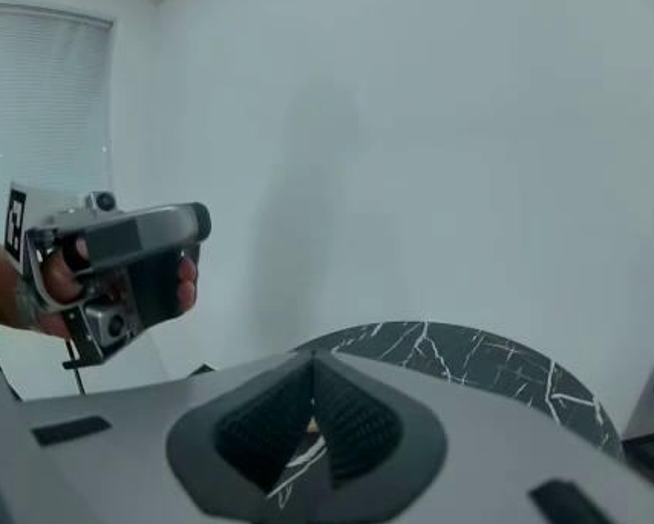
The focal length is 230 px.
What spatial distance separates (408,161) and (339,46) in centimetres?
43.9

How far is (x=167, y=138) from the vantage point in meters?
0.95

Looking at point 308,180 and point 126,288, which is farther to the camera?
point 308,180

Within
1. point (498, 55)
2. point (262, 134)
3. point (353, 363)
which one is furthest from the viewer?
point (262, 134)

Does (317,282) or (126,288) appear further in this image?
(317,282)

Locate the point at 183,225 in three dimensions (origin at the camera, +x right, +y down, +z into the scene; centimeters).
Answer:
(-8.6, -2.0, 12.3)

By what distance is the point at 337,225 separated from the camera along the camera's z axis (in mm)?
752

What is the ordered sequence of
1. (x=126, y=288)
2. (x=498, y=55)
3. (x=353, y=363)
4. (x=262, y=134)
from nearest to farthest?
(x=353, y=363)
(x=126, y=288)
(x=498, y=55)
(x=262, y=134)

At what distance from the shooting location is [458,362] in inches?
20.86

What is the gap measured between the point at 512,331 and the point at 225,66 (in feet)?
4.72

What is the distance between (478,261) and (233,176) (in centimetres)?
92.4

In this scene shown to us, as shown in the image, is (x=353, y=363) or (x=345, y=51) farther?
(x=345, y=51)

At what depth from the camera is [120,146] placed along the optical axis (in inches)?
34.91

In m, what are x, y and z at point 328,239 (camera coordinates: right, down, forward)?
(0.006, -0.075, 0.780)

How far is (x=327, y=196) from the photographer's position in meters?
0.74

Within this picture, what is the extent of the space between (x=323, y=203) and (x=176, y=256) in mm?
633

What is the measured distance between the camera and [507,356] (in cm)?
50.2

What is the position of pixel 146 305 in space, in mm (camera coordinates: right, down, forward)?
(-144, 38, 156)

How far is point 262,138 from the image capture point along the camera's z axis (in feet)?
2.49

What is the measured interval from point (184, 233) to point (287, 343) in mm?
968

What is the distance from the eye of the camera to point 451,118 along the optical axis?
518 millimetres

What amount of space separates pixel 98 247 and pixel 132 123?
150.0cm

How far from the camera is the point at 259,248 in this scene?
0.91 metres
